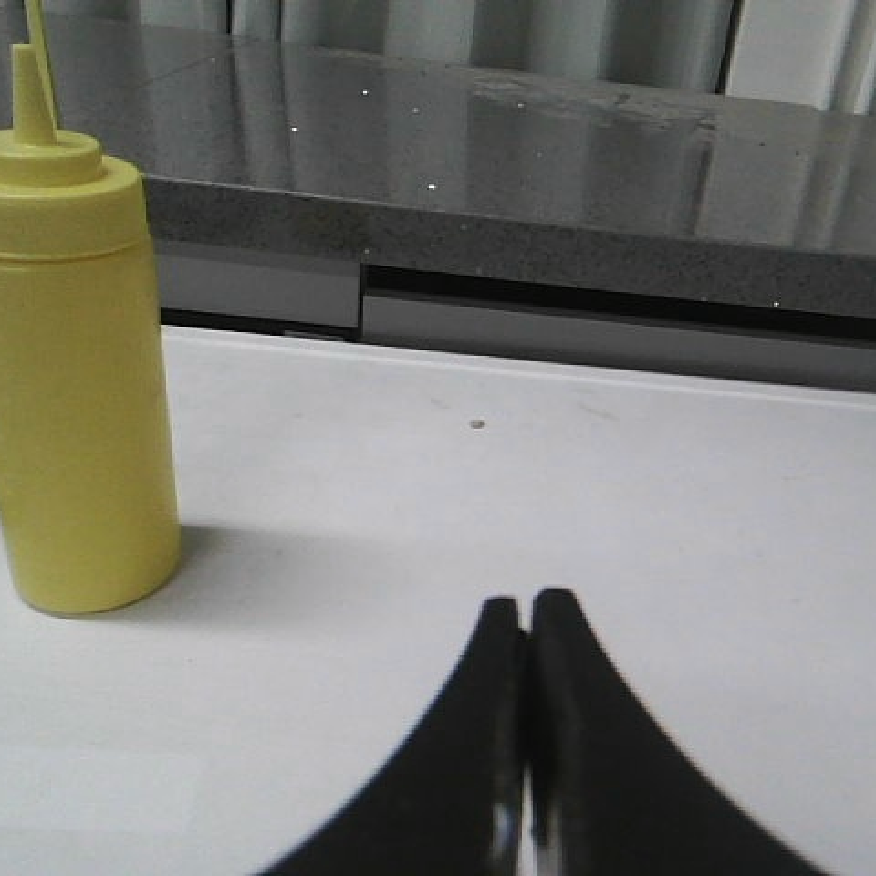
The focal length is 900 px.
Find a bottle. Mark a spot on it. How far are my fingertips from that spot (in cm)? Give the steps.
Where the fingertips would meet: pixel (550, 663), depth ≈ 11.7 cm
Bottle: pixel (64, 375), depth ≈ 29.1 cm
Forward = object depth - fingertip depth = 29.1 - 11.7 = 17.4 cm
Right of the fingertips ≈ -15.1 cm
Down from the fingertips ≈ -4.5 cm
Distance = sqrt(forward^2 + right^2 + down^2) = sqrt(17.4^2 + (-15.1)^2 + (-4.5)^2) = 23.5 cm
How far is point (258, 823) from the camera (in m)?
0.275
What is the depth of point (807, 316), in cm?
60.1
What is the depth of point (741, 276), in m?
0.554
